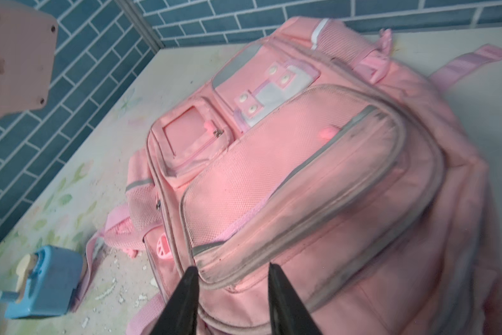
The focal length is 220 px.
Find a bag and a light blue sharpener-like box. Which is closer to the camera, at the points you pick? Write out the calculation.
Bag: pixel (314, 166), depth ≈ 19.2 cm
Light blue sharpener-like box: pixel (53, 280), depth ≈ 30.8 cm
Compare the depths: 19.2 < 30.8
Closer to the camera: bag
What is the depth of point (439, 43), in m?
0.292
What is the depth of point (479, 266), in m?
0.130
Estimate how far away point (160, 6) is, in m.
0.617
